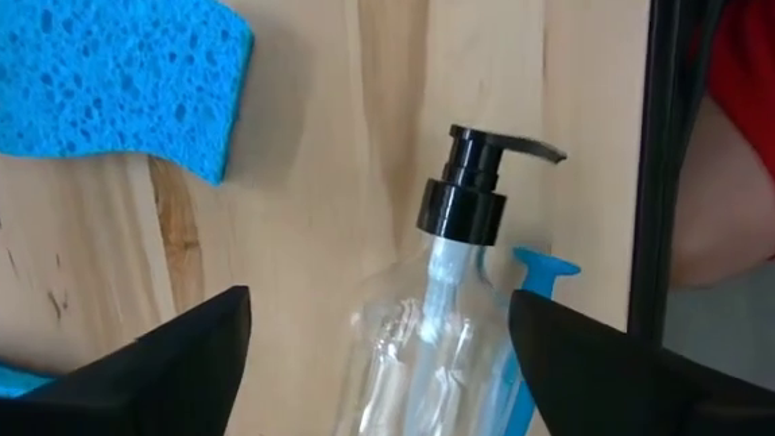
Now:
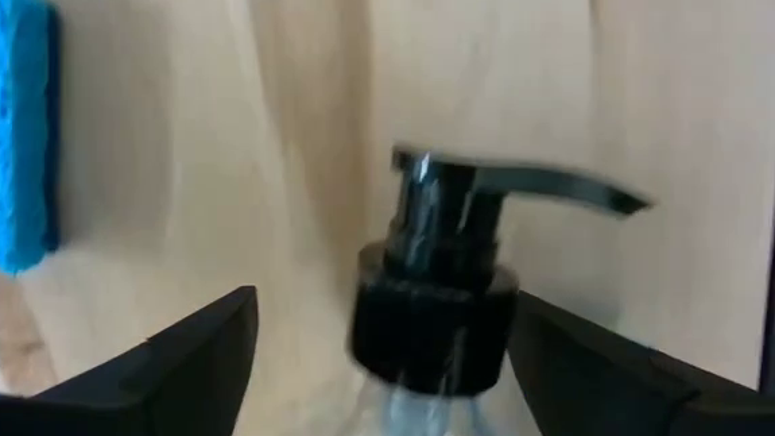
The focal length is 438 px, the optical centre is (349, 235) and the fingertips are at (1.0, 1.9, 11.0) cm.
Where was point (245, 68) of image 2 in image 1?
[353, 83]
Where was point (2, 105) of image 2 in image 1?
[231, 86]
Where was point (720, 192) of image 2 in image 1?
[606, 162]
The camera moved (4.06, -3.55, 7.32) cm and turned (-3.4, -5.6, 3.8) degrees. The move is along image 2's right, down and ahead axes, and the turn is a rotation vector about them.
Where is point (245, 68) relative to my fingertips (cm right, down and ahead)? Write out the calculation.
Match in image 1: (353, 83)
Lens distortion: small
Corrected for the turn = (353, 83) rotated by (3.4, 5.6, -3.8) degrees = (385, 51)
Parallax in x = 385 - 245 = 140 px
Pixels from centre = 385 - 349 = 36 px
Depth = (focal length * move right - pixels from centre * move ahead) / parallax = (438 * 4.06 - 36 * 7.32) / 140 = (1778.28 - 263.52) / 140 = 1514.76 / 140 = 10.8 cm
Right of the camera = (x - centre x) * depth / focal length = (245 - 349) * 10.8 / 438 = -2.6 cm
Down from the camera = (y - centre y) * depth / focal length = (68 - 235) * 10.8 / 438 = -4.1 cm
Offset = (right, down, depth) - fingertips = (-2.6, -4.1, 10.8) - (1.0, 1.9, 11.0) = (-3.6, -6.0, -0.2) cm
If I closed now, would that point be between the fingertips? no
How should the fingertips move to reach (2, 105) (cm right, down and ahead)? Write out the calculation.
Match in image 1: (231, 86)
Lens distortion: small
Corrected for the turn = (231, 86) rotated by (3.4, 5.6, -3.8) degrees = (263, 67)
Parallax in x = 263 - 2 = 261 px
Pixels from centre = 263 - 349 = -86 px
Depth = (focal length * move right - pixels from centre * move ahead) / parallax = (438 * 4.06 - (-86) * 7.32) / 261 = (1778.28 - (-629.52)) / 261 = 2407.8 / 261 = 9.2 cm
Right of the camera = (x - centre x) * depth / focal length = (2 - 349) * 9.2 / 438 = -7.3 cm
Down from the camera = (y - centre y) * depth / focal length = (105 - 235) * 9.2 / 438 = -2.7 cm
Offset = (right, down, depth) - fingertips = (-7.3, -2.7, 9.2) - (1.0, 1.9, 11.0) = (-8.3, -4.6, -1.8) cm
If I closed now, would that point be between the fingertips? no
